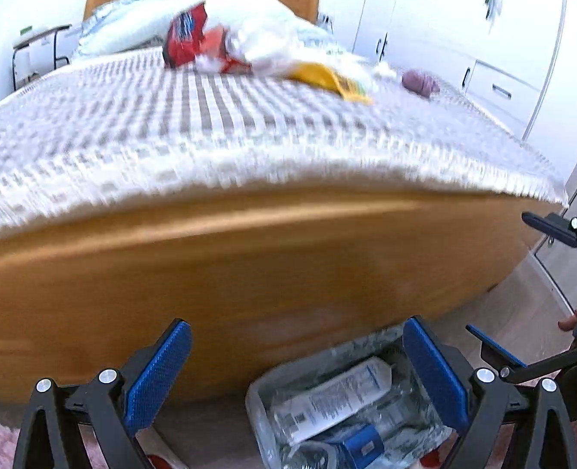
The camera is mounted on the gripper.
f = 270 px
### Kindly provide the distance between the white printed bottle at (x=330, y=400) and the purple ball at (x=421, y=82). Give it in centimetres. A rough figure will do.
64 cm

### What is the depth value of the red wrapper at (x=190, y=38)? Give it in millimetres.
220 mm

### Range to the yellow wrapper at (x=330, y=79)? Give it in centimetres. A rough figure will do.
23 cm

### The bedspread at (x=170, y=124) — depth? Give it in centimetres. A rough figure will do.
14 cm

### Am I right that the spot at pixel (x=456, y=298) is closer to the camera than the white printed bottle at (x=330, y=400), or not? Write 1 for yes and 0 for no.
0

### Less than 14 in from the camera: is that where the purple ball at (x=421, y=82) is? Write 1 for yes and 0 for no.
0

